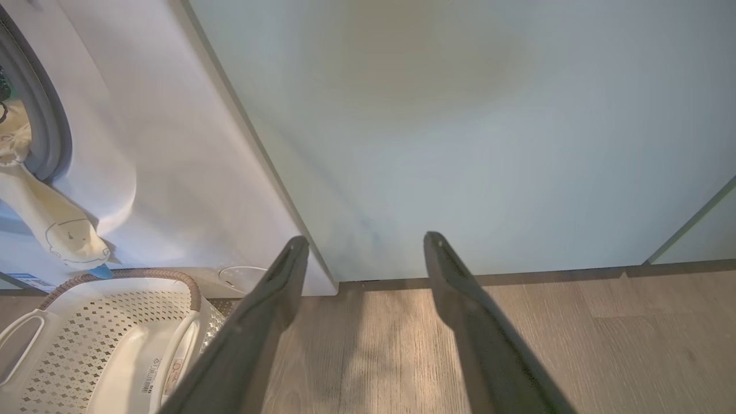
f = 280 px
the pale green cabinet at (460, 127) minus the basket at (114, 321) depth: -26.7 centimeters
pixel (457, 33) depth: 15.5 centimeters
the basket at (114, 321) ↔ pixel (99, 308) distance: 3.9 centimeters
